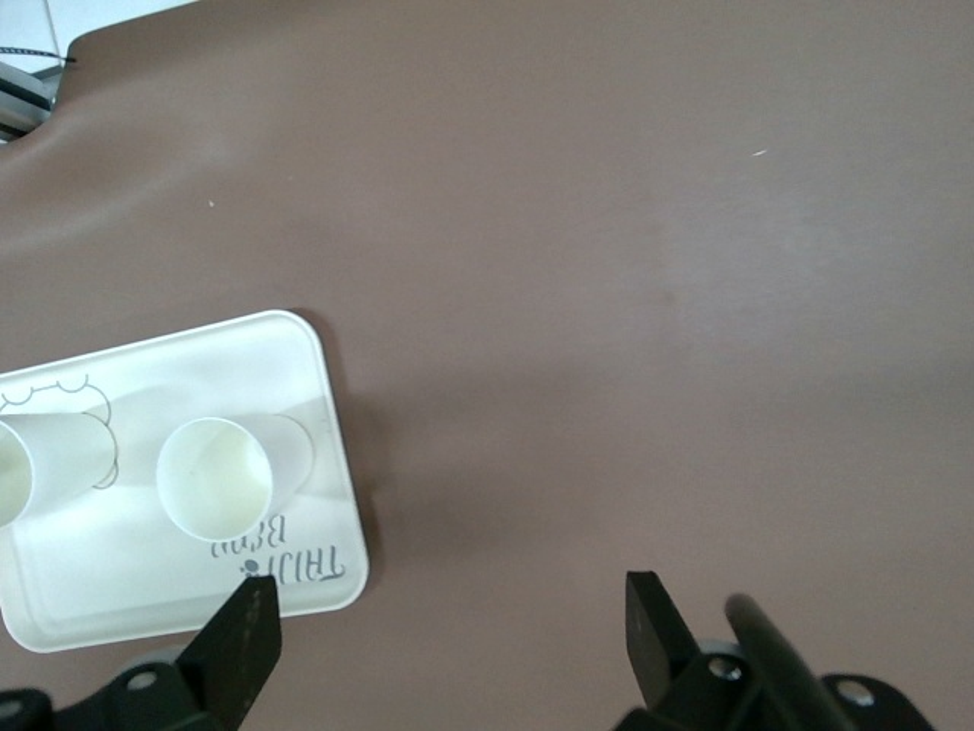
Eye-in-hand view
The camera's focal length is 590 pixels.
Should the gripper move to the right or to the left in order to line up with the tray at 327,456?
Left.

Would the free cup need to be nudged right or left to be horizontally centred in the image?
Right.

